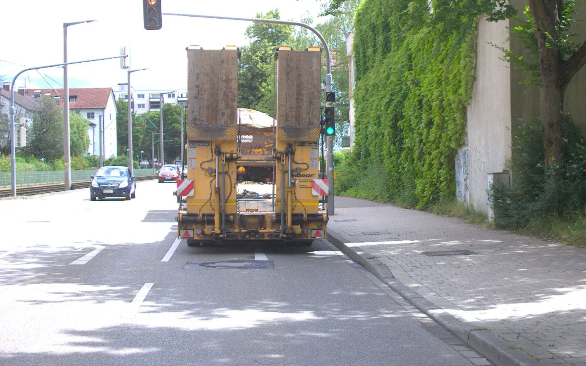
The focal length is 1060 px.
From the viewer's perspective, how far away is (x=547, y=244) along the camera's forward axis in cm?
1759

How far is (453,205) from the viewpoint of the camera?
27212 mm

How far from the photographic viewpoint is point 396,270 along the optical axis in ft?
48.2

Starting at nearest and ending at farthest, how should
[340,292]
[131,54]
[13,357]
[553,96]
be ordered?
[13,357], [340,292], [553,96], [131,54]

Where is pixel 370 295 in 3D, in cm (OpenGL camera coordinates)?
(93, -134, -1275)

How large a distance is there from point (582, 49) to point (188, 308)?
11.9 meters

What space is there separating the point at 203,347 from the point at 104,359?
3.15ft

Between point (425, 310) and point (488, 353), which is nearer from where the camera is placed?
point (488, 353)

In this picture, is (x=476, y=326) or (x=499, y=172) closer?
(x=476, y=326)

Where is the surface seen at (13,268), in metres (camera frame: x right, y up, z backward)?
(-4.15, -1.26, -15.80)

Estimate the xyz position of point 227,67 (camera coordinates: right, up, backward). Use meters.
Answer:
(-1.06, 1.87, -17.23)

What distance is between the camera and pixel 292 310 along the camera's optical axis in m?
11.4

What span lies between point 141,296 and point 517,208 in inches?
377

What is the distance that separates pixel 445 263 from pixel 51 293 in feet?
18.6

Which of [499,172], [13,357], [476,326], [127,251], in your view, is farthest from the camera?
[499,172]

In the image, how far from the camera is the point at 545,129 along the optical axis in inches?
814

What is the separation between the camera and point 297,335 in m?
9.69

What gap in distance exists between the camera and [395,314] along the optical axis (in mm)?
11168

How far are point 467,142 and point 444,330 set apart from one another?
1647 centimetres

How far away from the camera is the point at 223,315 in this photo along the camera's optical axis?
438 inches

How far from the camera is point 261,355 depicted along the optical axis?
28.7 ft

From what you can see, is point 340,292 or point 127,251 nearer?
point 340,292

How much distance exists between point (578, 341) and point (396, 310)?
314 cm
